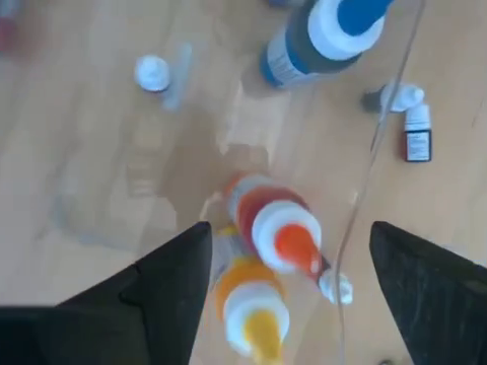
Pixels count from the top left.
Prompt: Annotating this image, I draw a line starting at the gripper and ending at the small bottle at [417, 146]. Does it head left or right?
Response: Right

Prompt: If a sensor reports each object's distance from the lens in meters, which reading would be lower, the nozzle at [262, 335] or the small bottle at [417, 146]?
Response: The nozzle

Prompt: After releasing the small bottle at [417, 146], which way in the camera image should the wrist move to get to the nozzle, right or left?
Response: Left

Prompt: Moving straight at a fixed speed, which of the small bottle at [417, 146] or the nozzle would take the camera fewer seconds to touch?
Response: The nozzle

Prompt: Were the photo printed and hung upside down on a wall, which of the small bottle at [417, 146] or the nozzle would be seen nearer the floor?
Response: The small bottle

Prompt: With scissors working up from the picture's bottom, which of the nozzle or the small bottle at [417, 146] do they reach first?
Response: The nozzle

